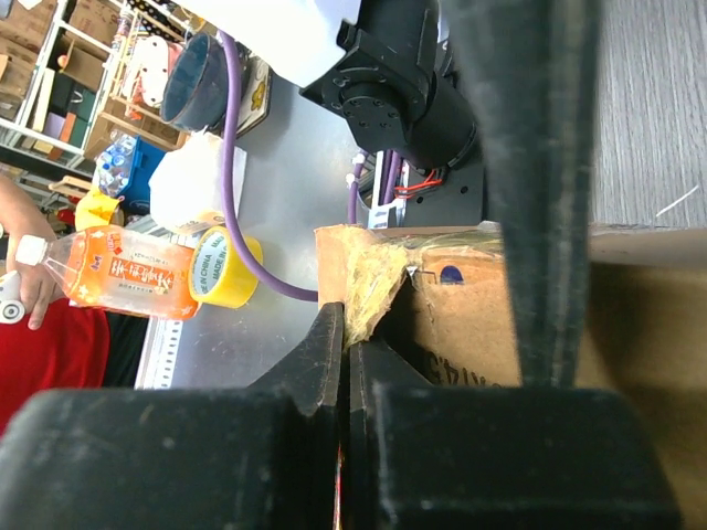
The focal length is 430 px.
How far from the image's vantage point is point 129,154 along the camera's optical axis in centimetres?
207.0

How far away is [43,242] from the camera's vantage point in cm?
46.7

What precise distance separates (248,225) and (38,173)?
3148mm

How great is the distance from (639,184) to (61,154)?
11.558ft

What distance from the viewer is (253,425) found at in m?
0.032

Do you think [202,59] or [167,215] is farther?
[202,59]

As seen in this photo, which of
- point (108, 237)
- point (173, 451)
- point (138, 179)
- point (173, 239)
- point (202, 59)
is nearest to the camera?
point (173, 451)

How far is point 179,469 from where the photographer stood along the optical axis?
0.098 feet

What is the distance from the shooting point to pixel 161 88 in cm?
246.0

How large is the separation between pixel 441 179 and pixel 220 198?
31.7 cm

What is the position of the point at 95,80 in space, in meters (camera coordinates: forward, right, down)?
(2.970, -1.802, -1.280)

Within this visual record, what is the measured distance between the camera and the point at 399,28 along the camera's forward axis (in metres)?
0.237

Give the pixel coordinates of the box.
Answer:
(646,342)

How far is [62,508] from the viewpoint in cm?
2.8

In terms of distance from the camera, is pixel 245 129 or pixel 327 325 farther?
pixel 245 129

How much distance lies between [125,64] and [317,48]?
9.983 feet

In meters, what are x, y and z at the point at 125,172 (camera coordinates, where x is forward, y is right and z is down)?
(2.043, -1.094, -0.436)

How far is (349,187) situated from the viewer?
41.9cm
